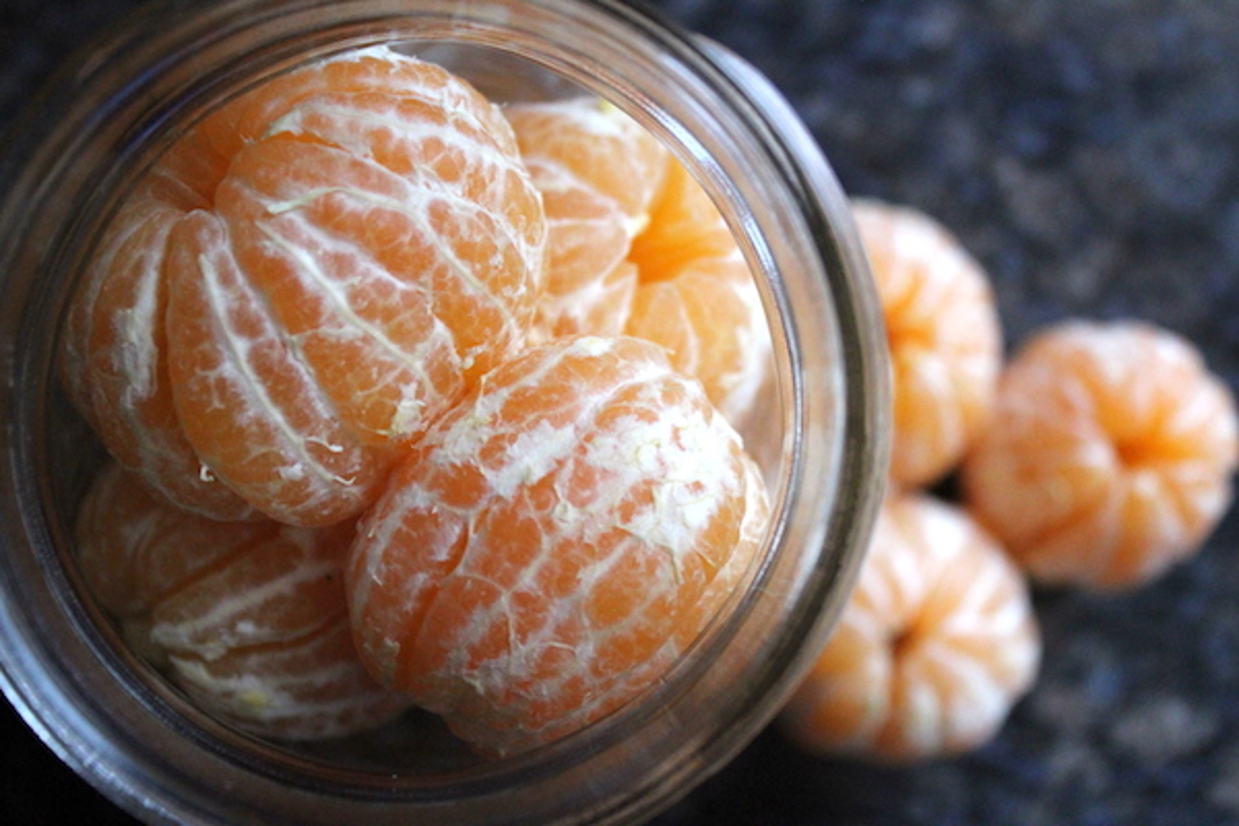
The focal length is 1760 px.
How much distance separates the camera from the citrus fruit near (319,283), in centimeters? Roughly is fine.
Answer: approx. 18 cm
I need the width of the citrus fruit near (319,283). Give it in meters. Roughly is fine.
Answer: approx. 0.05 m
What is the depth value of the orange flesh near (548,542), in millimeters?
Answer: approx. 187 mm
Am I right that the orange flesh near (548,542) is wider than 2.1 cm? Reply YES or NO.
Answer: YES
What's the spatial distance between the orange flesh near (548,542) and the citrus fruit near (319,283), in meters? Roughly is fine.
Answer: approx. 0.04 m
